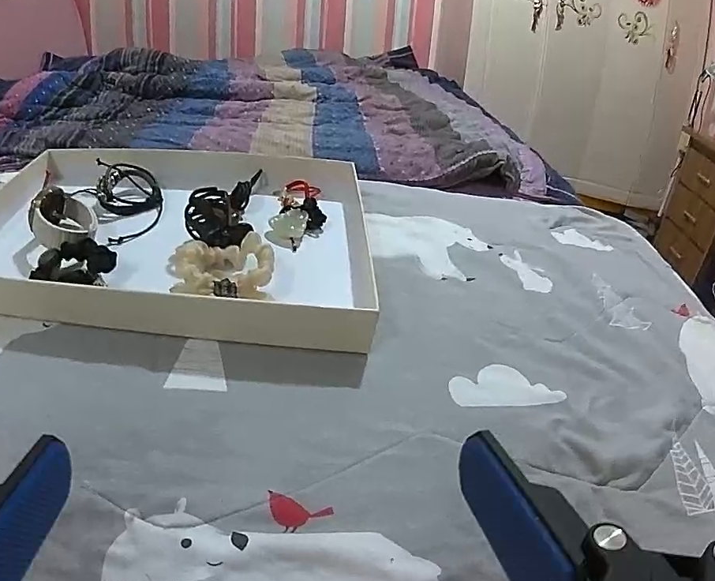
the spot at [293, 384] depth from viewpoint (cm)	27.1
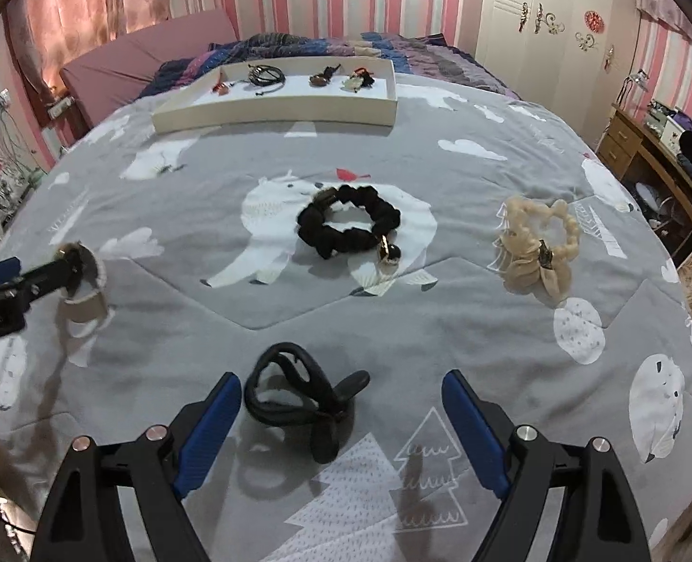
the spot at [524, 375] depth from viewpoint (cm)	14.3
